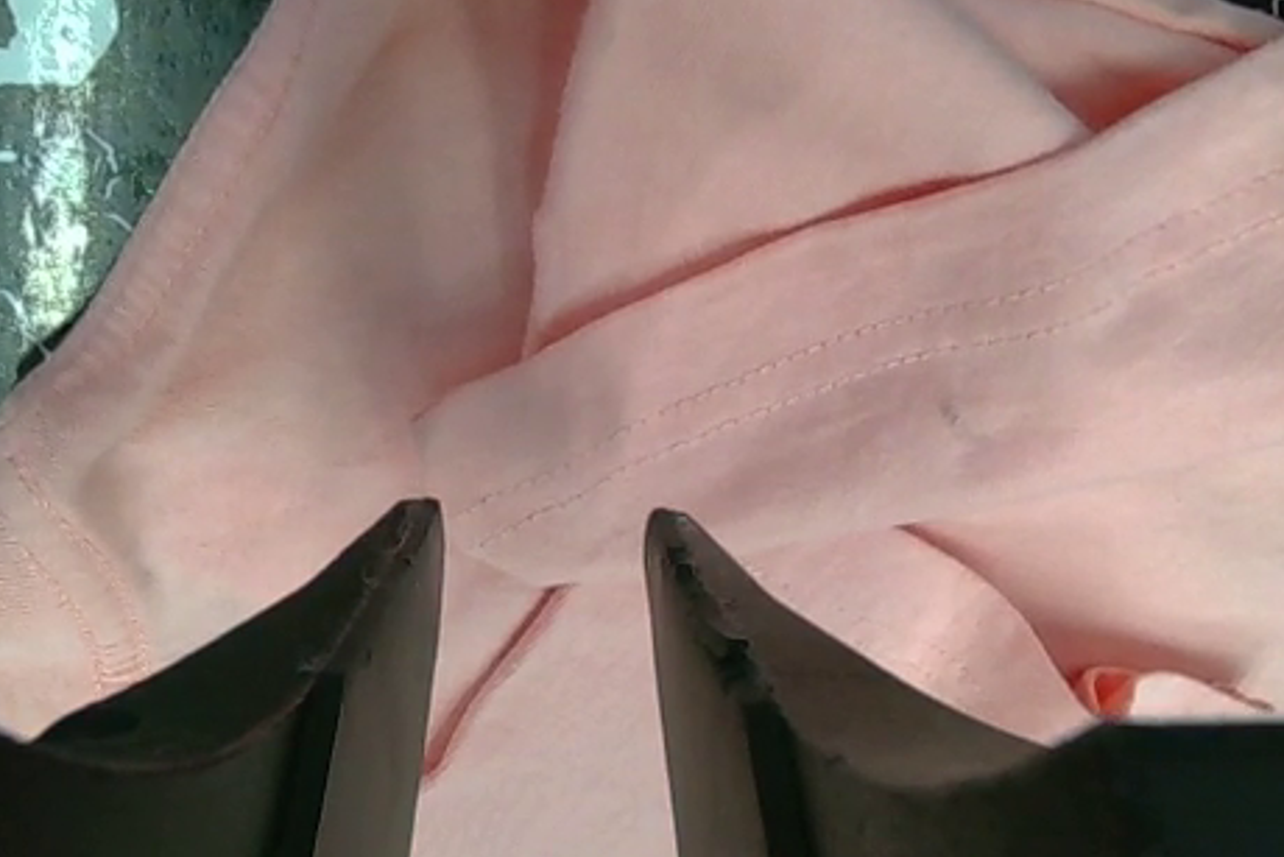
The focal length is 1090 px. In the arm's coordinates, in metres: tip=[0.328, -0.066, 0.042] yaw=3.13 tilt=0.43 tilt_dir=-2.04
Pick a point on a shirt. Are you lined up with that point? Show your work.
Shirt: pixel (777, 255)
Spot straight below the gripper: (519, 471)
Offset right in the picture: about 0.038 m
Offset up in the picture: about 0.033 m
Picture right, in the arm's axes = (cos(yaw), sin(yaw)) = (cos(3.13), sin(3.13)) = (-1.000, 0.012)
Picture up, in the arm's axes = (-sin(yaw), cos(yaw)) = (-0.012, -1.000)
Move = offset right * picture right + offset up * picture up = 0.038 * (-1.000, 0.012) + 0.033 * (-0.012, -1.000) = (-0.038, -0.033) m
Goal = tip + move = (0.328, -0.066) + (-0.038, -0.033) = (0.290, -0.099) m
Distance to move = sqrt((-0.038)^2 + (-0.033)^2) = 0.050 m
Lined up (within 0.02 m)? 0.050 >= 0.02, so no
